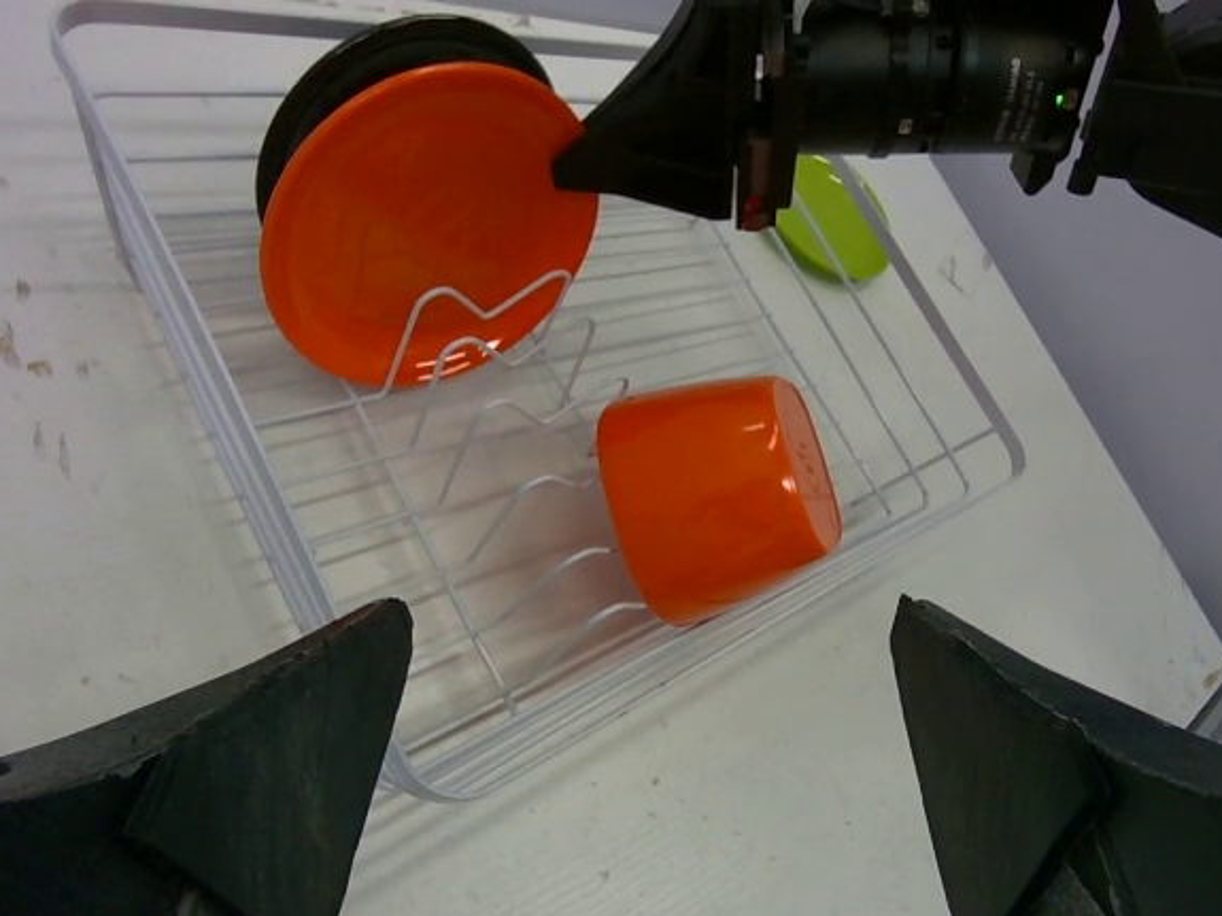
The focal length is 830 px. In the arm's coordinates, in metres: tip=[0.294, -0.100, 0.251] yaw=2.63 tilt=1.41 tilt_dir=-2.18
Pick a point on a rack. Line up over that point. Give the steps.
Rack: at (449, 494)
Spot straight below the gripper: (353, 850)
Offset right in the image ≈ 0.013 m
Offset up in the image ≈ 0.167 m
Image right, in the arm's axes = (cos(yaw), sin(yaw)) = (cos(2.63), sin(2.63)) = (-0.872, 0.490)
Image up, in the arm's axes = (-sin(yaw), cos(yaw)) = (-0.490, -0.872)
Move = offset right × image right + offset up × image up = 0.013 × (-0.872, 0.490) + 0.167 × (-0.490, -0.872) = (-0.093, -0.139) m
Goal = tip + move = (0.294, -0.100) + (-0.093, -0.139) = (0.201, -0.239) m
Distance to move = √((-0.093)² + (-0.139)²) = 0.167 m
Lined up before the move (within 0.02 m)? 0.167 ≥ 0.02, so no
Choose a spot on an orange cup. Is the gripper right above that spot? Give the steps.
Orange cup: at (719, 487)
Spot straight below the gripper: (353, 850)
Offset right in the image ≈ 0.094 m
Offset up in the image ≈ 0.131 m
Image right, in the arm's axes = (cos(yaw), sin(yaw)) = (cos(2.63), sin(2.63)) = (-0.872, 0.490)
Image up, in the arm's axes = (-sin(yaw), cos(yaw)) = (-0.490, -0.872)
Move = offset right × image right + offset up × image up = 0.094 × (-0.872, 0.490) + 0.131 × (-0.490, -0.872) = (-0.146, -0.068) m
Goal = tip + move = (0.294, -0.100) + (-0.146, -0.068) = (0.148, -0.168) m
Distance to move = √((-0.146)² + (-0.068)²) = 0.161 m
Lined up (within 0.02 m)? 0.161 ≥ 0.02, so no
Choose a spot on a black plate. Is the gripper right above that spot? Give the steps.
Black plate: at (406, 43)
Spot straight below the gripper: (353, 850)
Offset right in the image ≈ -0.064 m, ignoring height (the point only appears right of the landing spot because of the viewpoint)
Offset up in the image ≈ 0.270 m
Image right, in the arm's axes = (cos(yaw), sin(yaw)) = (cos(2.63), sin(2.63)) = (-0.872, 0.490)
Image up, in the arm's axes = (-sin(yaw), cos(yaw)) = (-0.490, -0.872)
Move = offset right × image right + offset up × image up = -0.064 × (-0.872, 0.490) + 0.270 × (-0.490, -0.872) = (-0.076, -0.267) m
Goal = tip + move = (0.294, -0.100) + (-0.076, -0.267) = (0.218, -0.367) m
Distance to move = √((-0.076)² + (-0.267)²) = 0.278 m
Lined up (within 0.02 m)? 0.278 ≥ 0.02, so no
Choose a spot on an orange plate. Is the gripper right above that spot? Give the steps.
Orange plate: at (421, 190)
Spot straight below the gripper: (353, 850)
Offset right in the image ≈ -0.044 m, ignoring height (the point only appears right of the landing spot because of the viewpoint)
Offset up in the image ≈ 0.229 m
Image right, in the arm's axes = (cos(yaw), sin(yaw)) = (cos(2.63), sin(2.63)) = (-0.872, 0.490)
Image up, in the arm's axes = (-sin(yaw), cos(yaw)) = (-0.490, -0.872)
Move = offset right × image right + offset up × image up = -0.044 × (-0.872, 0.490) + 0.229 × (-0.490, -0.872) = (-0.074, -0.221) m
Goal = tip + move = (0.294, -0.100) + (-0.074, -0.221) = (0.220, -0.321) m
Distance to move = √((-0.074)² + (-0.221)²) = 0.233 m
Lined up (within 0.02 m)? 0.233 ≥ 0.02, so no
